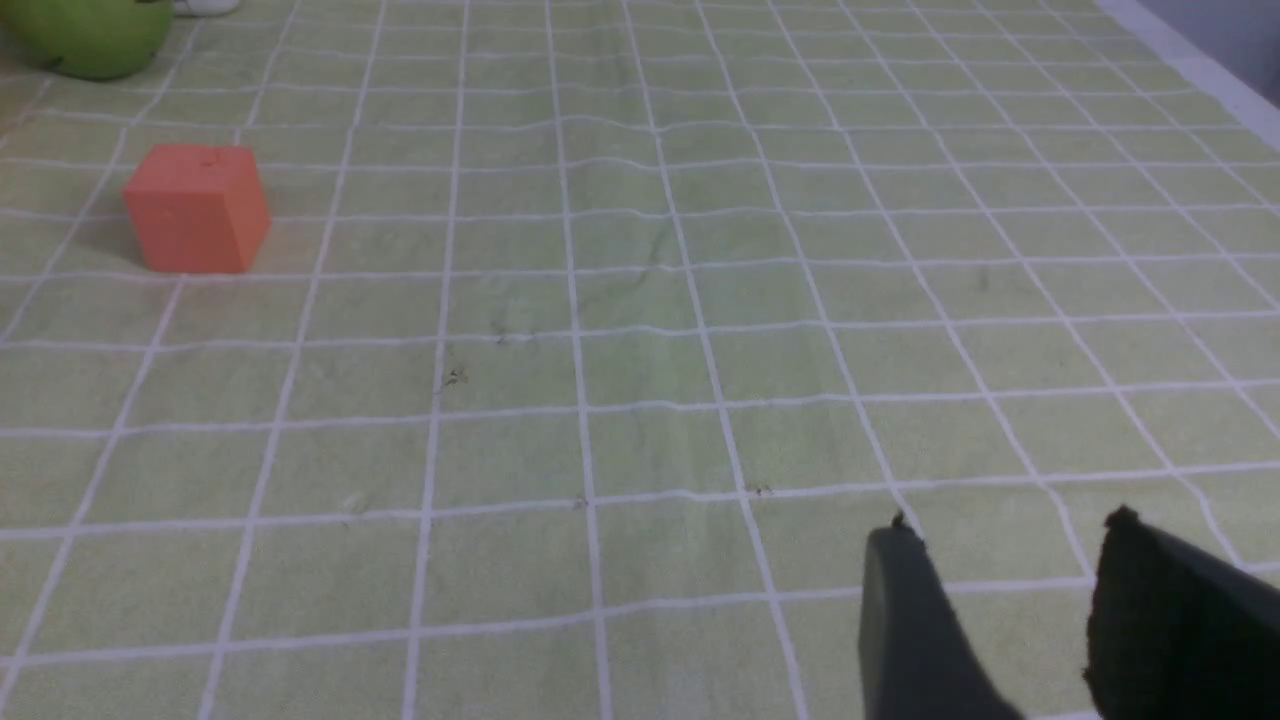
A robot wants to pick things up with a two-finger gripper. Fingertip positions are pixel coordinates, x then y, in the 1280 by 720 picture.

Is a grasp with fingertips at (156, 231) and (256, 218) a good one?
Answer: No

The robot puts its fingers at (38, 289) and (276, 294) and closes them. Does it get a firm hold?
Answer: No

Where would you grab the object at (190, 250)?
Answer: [[141, 285], [266, 178]]

